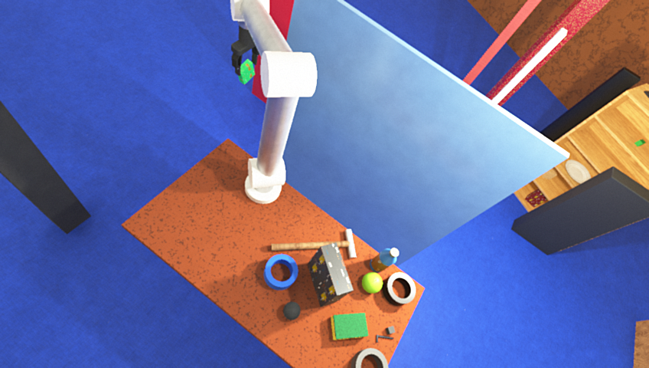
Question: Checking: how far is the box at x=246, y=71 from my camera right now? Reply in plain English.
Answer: The camera is 1.40 meters from the box at x=246, y=71.

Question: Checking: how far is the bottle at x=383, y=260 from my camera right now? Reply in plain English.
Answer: The camera is 1.19 meters from the bottle at x=383, y=260.

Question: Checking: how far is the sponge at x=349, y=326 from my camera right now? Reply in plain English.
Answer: The camera is 1.12 meters from the sponge at x=349, y=326.

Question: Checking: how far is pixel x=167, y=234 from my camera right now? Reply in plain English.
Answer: The camera is 1.15 meters from pixel x=167, y=234.

